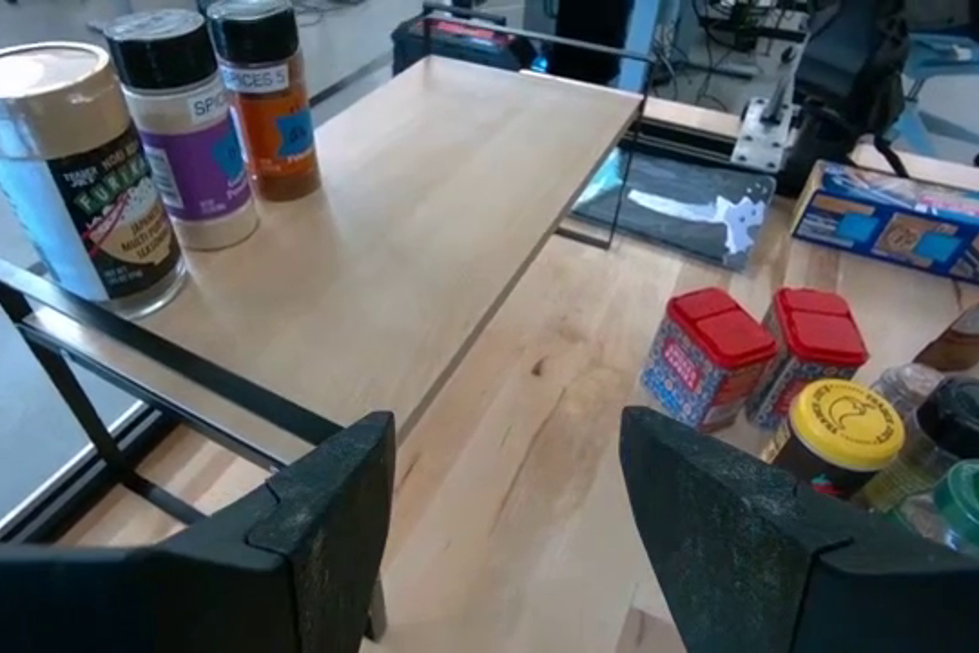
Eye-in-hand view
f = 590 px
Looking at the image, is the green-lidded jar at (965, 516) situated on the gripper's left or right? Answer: right
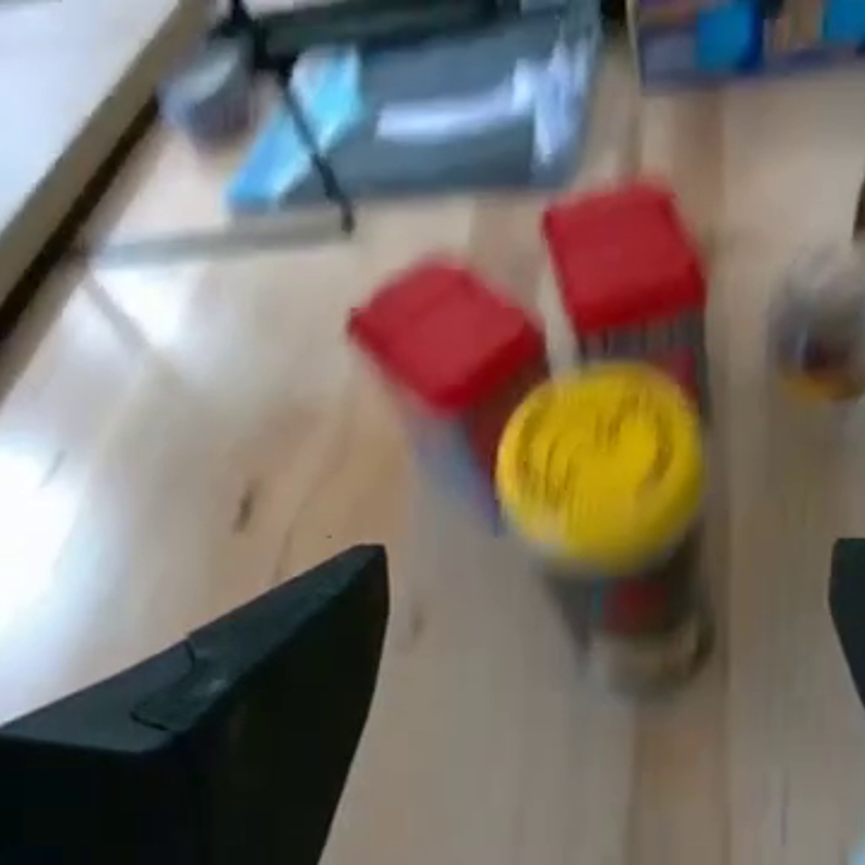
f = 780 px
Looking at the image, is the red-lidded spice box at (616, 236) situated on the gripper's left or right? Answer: right
